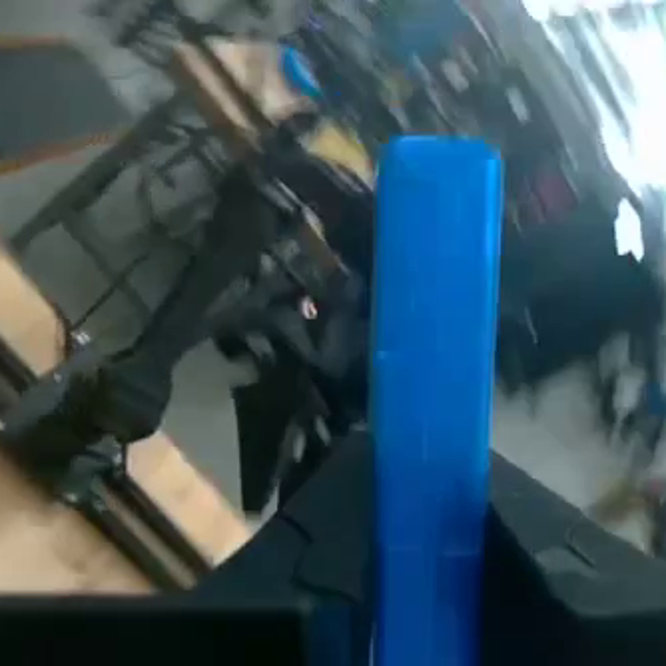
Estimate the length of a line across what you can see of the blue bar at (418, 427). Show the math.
Actual size ≈ 1.4 cm
Edges: (372, 426), (490, 430)
Size in pixels = √((490 - 372)² + (430 - 426)²) = 118 px
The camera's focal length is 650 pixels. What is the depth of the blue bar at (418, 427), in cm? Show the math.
Distance = focal length · actual size / size in pixels = 650 · 1.4 / 118 = 7.7 cm
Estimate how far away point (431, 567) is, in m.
0.079
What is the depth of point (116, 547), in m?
0.730
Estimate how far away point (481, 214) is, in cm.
7.7
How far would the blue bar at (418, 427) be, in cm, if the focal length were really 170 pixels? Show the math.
Distance = focal length · actual size / size in pixels = 170 · 1.4 / 118 = 2.0 cm
